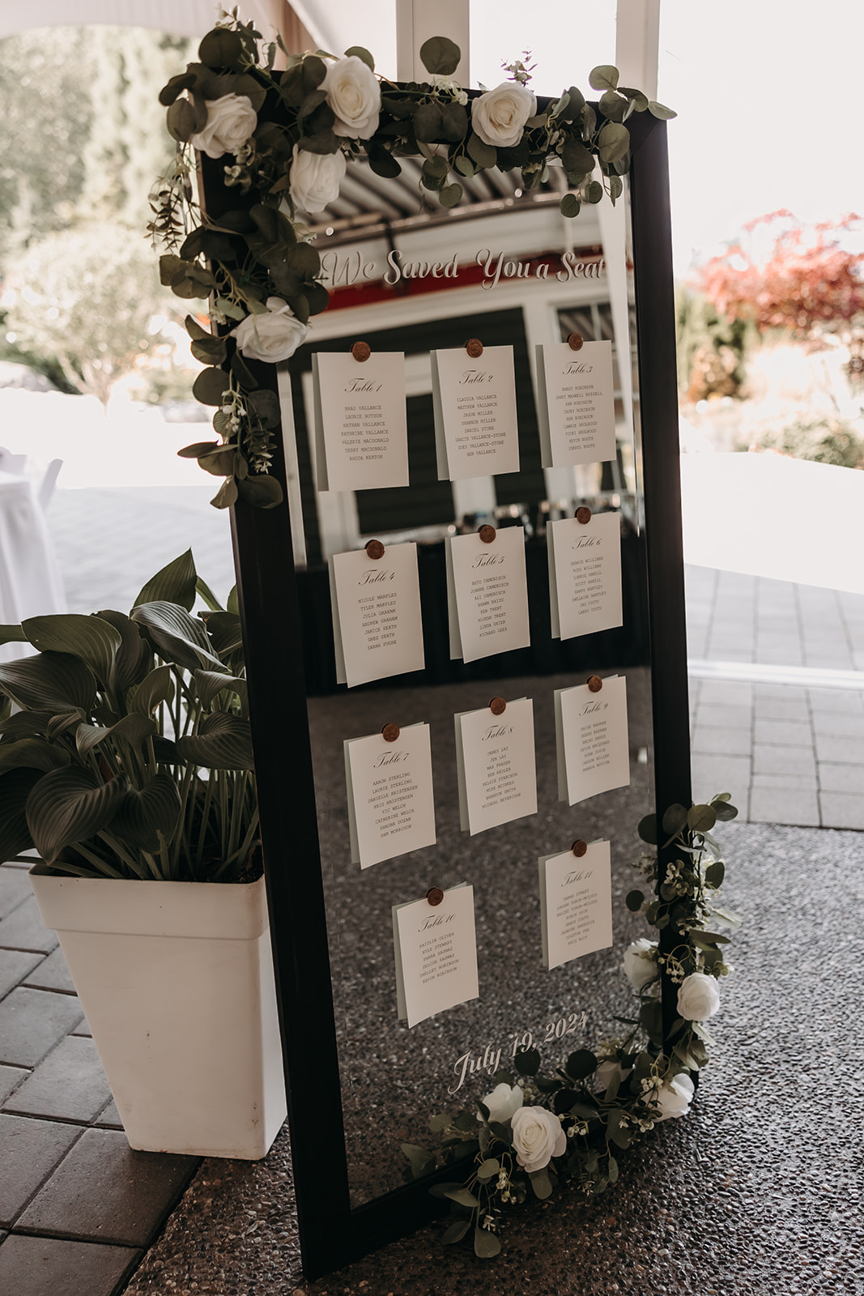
In terms of distance from the camera, does the mirror seating chart sign near 451,607 exceed the floral arrangement on frame top near 311,172? (Y/N) Y
Compute the depth of the white planter pot near 177,1006 in camera coordinates. Report lengths in metres. Roughly 2.0 m
Camera-to-point 253,914 range? Report lengths in metres. Roughly 1.9 m
Please report the distance between the lens and the black wooden frame near 297,782. Report lengths in metres. Roughly 1.7 m
Give me the depth of the cream cardstock card near 376,615. Report lengths in metres. Roughly 1.7 m
Check which of the table number card near 390,795 and point 27,1001 is farther from the camera. Point 27,1001
